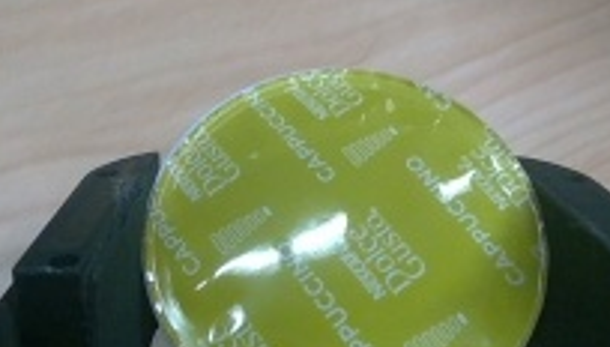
Give me the range from the camera to pixel (291, 264). I need it in centimeters. -> 8.2 cm
Report the depth value at the yellow-green coffee capsule near (345, 252). I need it in centimeters. -> 8.3 cm
How far away from the viewer does pixel (488, 4) sit in centimeters? -> 20.9 cm
What depth does the camera see pixel (321, 207) at in centimeters? -> 8.5 cm
